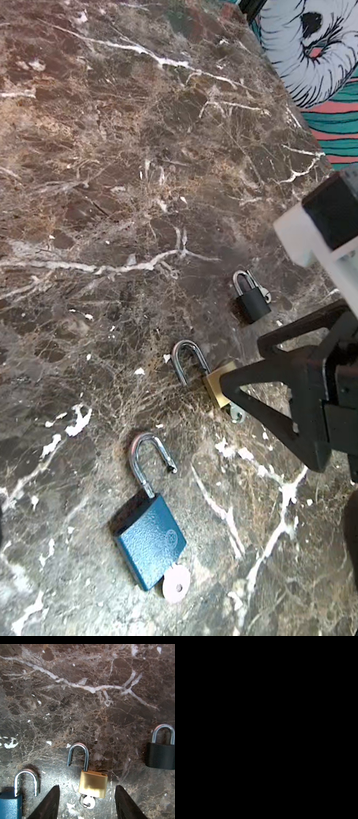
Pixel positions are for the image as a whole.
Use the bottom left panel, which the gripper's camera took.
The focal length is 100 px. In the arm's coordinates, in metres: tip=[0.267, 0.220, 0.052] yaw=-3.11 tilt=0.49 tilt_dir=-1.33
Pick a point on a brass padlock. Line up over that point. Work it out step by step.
Brass padlock: at (93, 784)
Spot straight below the gripper: (87, 777)
Gap right in the image ~ 0.007 m
Gap up in the image ~ -0.008 m
Image right, in the arm's axes = (cos(yaw), sin(yaw)) = (cos(-3.11), sin(-3.11)) = (-1.000, -0.032)
Image up, in the arm's axes = (-sin(yaw), cos(yaw)) = (0.032, -1.000)
Move = gap right * image right + gap up * image up = 0.007 * (-1.000, -0.032) + (-0.008) * (0.032, -1.000) = (-0.007, 0.008) m
New position = tip + move = (0.267, 0.220) + (-0.007, 0.008) = (0.260, 0.228) m
Distance to move = sqrt((-0.007)**2 + 0.008**2) = 0.011 m
Lined up before moving (within 0.02 m)? 0.011 < 0.02, so yes
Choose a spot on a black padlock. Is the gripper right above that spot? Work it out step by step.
Black padlock: at (162, 756)
Spot straight below the gripper: (87, 777)
Gap right in the image ~ 0.089 m
Gap up in the image ~ 0.027 m
Image right, in the arm's axes = (cos(yaw), sin(yaw)) = (cos(-3.11), sin(-3.11)) = (-1.000, -0.032)
Image up, in the arm's axes = (-sin(yaw), cos(yaw)) = (0.032, -1.000)
Move = gap right * image right + gap up * image up = 0.089 * (-1.000, -0.032) + 0.027 * (0.032, -1.000) = (-0.088, -0.030) m
New position = tip + move = (0.267, 0.220) + (-0.088, -0.030) = (0.179, 0.190) m
Distance to move = sqrt((-0.088)**2 + (-0.030)**2) = 0.093 m
Lined up (within 0.02 m)? 0.093 >= 0.02, so no
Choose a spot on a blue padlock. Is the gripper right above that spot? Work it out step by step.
Blue padlock: at (7, 806)
Spot straight below the gripper: (87, 777)
Gap right in the image ~ -0.107 m
Gap up in the image ~ -0.039 m
Image right, in the arm's axes = (cos(yaw), sin(yaw)) = (cos(-3.11), sin(-3.11)) = (-1.000, -0.032)
Image up, in the arm's axes = (-sin(yaw), cos(yaw)) = (0.032, -1.000)
Move = gap right * image right + gap up * image up = -0.107 * (-1.000, -0.032) + (-0.039) * (0.032, -1.000) = (0.106, 0.042) m
New position = tip + move = (0.267, 0.220) + (0.106, 0.042) = (0.373, 0.262) m
Distance to move = sqrt(0.106**2 + 0.042**2) = 0.114 m
Lined up (within 0.02 m)? 0.114 >= 0.02, so no
